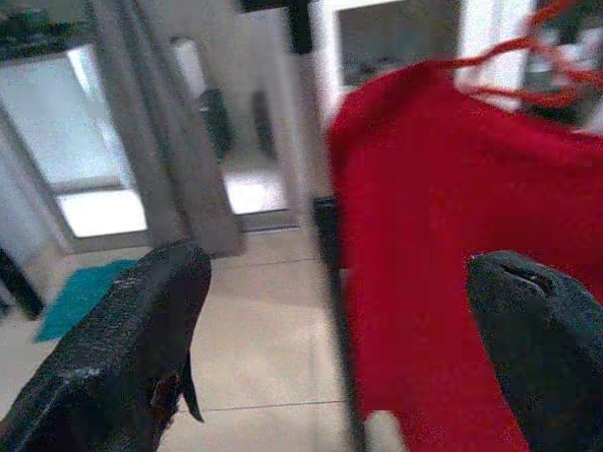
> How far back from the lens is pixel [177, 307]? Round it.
3 inches.
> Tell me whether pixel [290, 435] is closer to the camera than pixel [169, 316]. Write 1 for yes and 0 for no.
0
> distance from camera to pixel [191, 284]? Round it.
3 inches.
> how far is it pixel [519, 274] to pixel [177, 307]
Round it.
3 inches.
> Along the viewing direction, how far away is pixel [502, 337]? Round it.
3 inches.
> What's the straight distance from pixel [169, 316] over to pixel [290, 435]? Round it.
36 inches.
